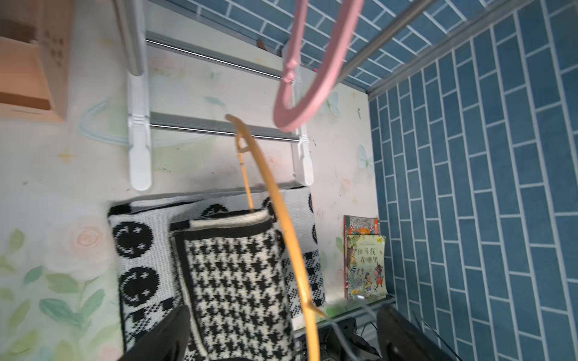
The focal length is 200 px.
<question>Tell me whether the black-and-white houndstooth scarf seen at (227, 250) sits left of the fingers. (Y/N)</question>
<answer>Y</answer>
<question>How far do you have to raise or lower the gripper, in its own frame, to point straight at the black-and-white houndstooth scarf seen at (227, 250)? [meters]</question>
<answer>It's 0.119 meters down in the gripper's frame.</answer>
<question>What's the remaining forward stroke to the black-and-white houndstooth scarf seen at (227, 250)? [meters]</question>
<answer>The black-and-white houndstooth scarf seen at (227, 250): 0.159 meters.</answer>
